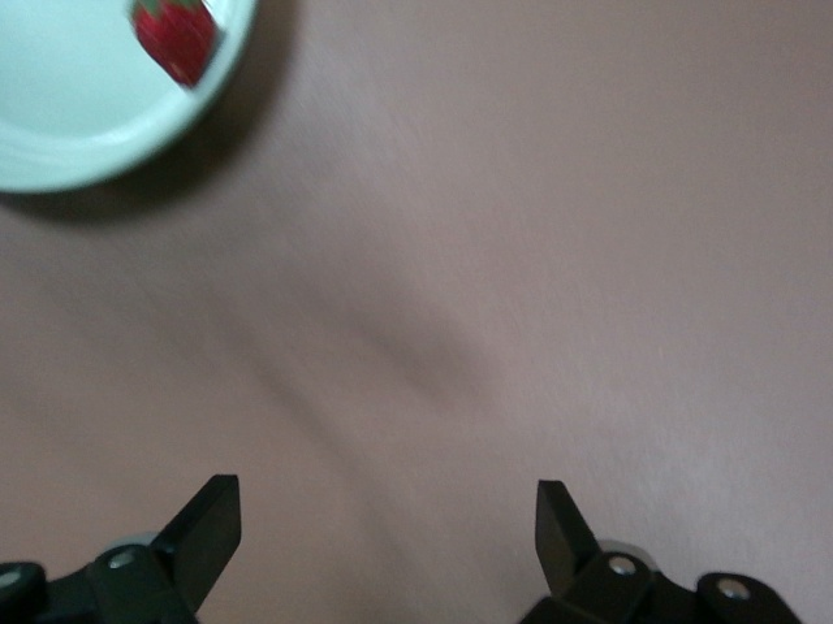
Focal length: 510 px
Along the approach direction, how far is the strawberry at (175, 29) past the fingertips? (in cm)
4.9

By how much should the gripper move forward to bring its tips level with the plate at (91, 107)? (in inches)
2.7

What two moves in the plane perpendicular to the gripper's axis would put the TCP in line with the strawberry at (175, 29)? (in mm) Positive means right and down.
[-87, -173]

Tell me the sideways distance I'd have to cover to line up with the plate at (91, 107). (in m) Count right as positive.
-0.134

